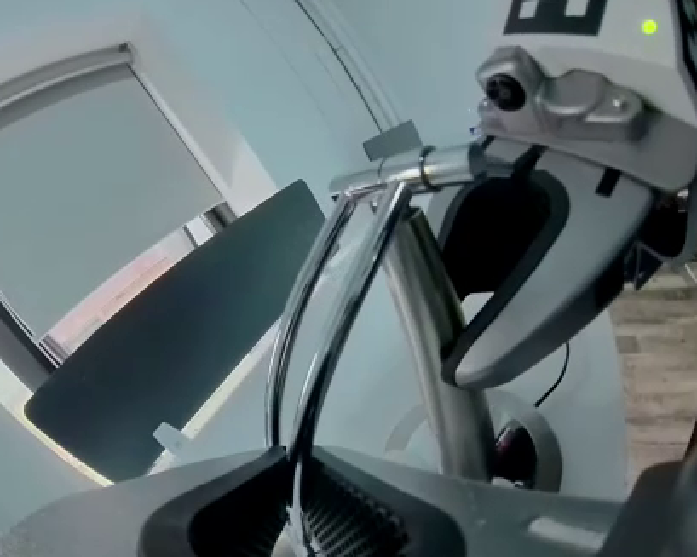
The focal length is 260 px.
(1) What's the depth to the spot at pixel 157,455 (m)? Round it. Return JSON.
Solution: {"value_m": 0.31}
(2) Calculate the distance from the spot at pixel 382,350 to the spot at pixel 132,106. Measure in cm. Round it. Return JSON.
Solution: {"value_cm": 100}
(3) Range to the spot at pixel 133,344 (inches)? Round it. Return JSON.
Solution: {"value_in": 13}
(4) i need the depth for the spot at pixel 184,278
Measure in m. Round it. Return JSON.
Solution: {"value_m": 0.43}
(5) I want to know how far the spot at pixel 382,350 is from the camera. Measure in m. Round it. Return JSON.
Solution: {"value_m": 0.39}
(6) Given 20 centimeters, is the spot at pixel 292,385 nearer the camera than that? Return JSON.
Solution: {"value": false}
